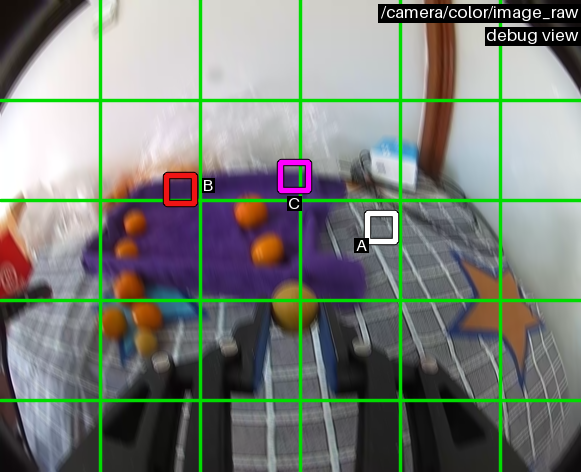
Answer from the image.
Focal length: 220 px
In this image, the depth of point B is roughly 35 centimeters.
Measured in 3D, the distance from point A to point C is 15 centimeters.
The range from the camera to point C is 33 centimeters.
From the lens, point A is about 28 centimeters away.
